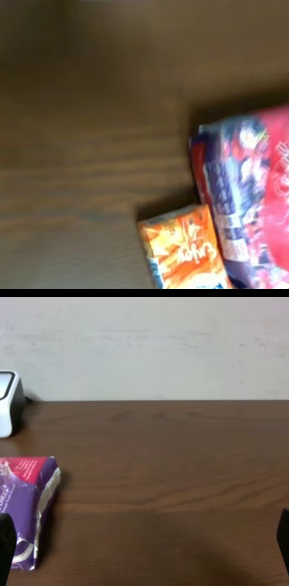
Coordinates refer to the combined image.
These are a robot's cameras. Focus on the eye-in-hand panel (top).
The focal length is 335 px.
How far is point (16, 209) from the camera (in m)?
0.243
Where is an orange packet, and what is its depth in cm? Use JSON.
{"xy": [185, 259], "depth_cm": 24.4}
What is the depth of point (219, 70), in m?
0.295
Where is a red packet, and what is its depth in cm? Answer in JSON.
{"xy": [285, 192], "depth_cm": 23.5}
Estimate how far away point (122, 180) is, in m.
0.266
